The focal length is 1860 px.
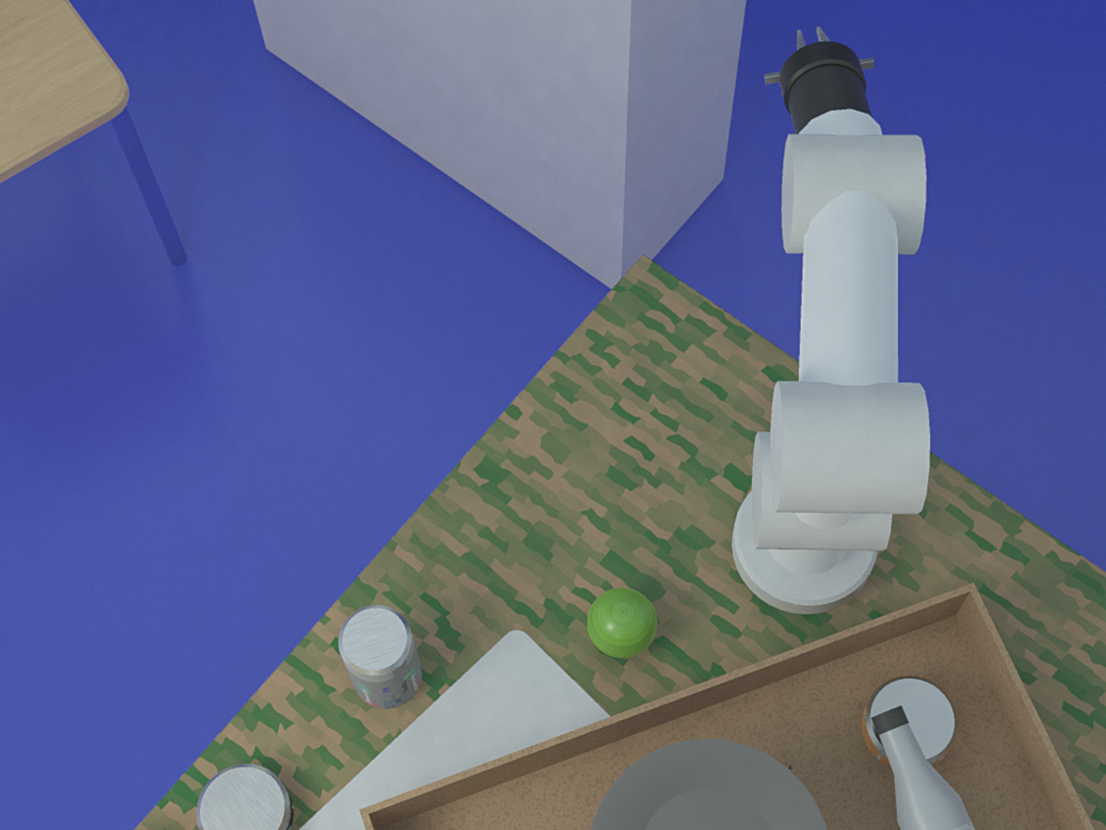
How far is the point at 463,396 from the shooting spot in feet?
9.259

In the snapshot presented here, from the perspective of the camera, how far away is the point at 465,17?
8.252ft

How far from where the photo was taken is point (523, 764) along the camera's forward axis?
1.698m

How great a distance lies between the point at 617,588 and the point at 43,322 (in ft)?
4.736

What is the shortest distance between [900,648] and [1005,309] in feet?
3.972

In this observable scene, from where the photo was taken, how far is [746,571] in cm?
178.5

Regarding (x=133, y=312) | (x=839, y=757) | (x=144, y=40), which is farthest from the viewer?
(x=144, y=40)

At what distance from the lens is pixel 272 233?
2.942 m

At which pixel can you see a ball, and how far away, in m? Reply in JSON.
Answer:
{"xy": [622, 622], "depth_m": 1.731}

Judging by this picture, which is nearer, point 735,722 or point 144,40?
point 735,722

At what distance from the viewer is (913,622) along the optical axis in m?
1.756

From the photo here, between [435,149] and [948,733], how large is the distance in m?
1.515

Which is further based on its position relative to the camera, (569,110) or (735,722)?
(569,110)

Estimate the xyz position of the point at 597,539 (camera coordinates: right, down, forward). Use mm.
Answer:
(44, 123, 1833)

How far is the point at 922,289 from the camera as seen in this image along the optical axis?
288.3 cm

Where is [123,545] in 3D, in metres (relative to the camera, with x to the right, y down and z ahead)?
(-0.630, 0.191, 2.733)

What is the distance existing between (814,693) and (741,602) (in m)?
0.113

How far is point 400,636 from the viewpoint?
1.670 m
